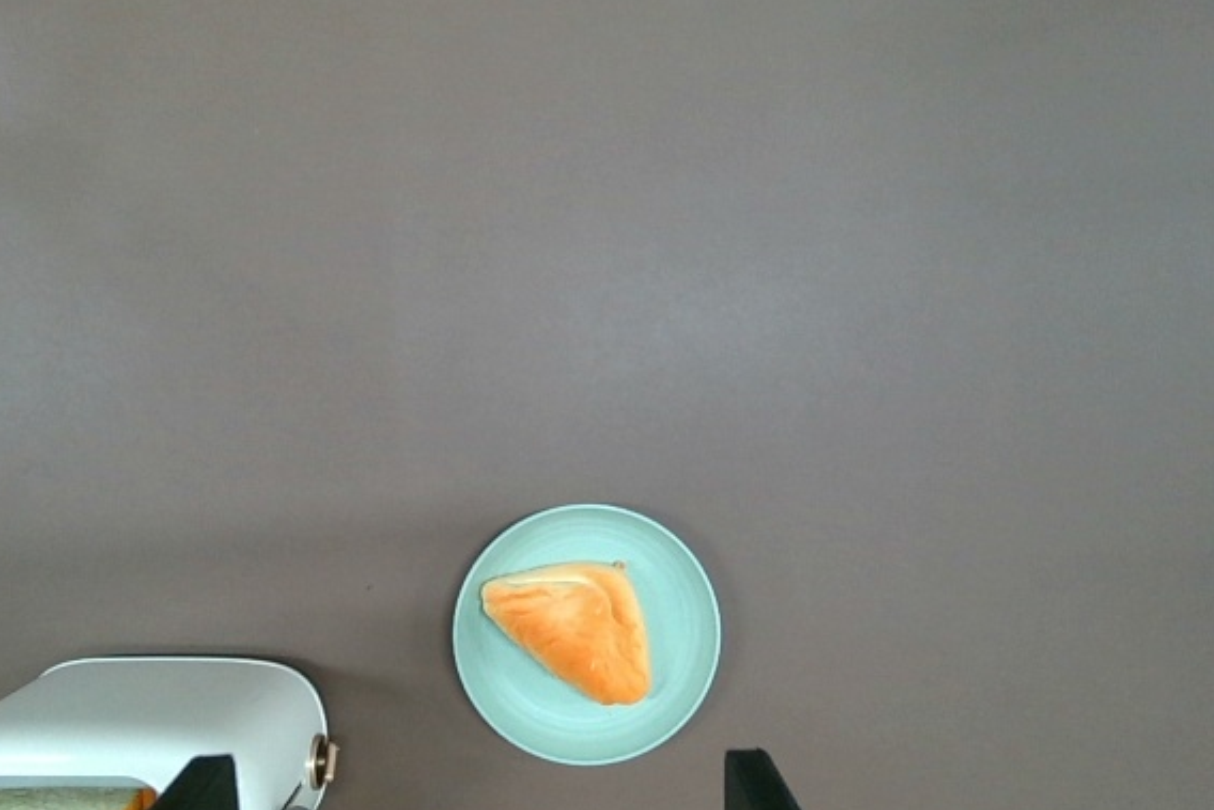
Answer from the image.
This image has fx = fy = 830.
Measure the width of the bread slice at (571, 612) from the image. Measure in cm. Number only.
9.2

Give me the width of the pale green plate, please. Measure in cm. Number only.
20.0

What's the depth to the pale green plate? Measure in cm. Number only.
63.4

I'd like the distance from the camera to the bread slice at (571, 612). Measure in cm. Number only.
59.4

